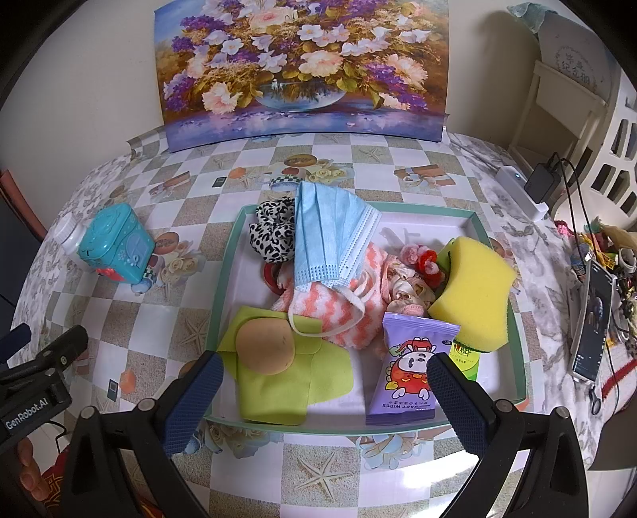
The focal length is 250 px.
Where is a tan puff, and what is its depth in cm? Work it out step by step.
Pixel: (266, 346)
Edges: (265, 317), (265, 375)
Span in the image = 375 - 317 = 58 px
Actual span ≈ 4.8 cm
Distance from the camera = focal length * actual span / span in the image = 250 * 4.8 / 58 = 20.7 cm
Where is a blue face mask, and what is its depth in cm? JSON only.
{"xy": [331, 235], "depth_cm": 18.5}
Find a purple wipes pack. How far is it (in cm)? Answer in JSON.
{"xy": [410, 375], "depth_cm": 16.0}
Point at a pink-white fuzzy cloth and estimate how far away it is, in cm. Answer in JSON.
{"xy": [342, 311], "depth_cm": 21.3}
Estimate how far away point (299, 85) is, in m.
0.341
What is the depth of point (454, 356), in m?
0.179
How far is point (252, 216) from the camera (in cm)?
27.9
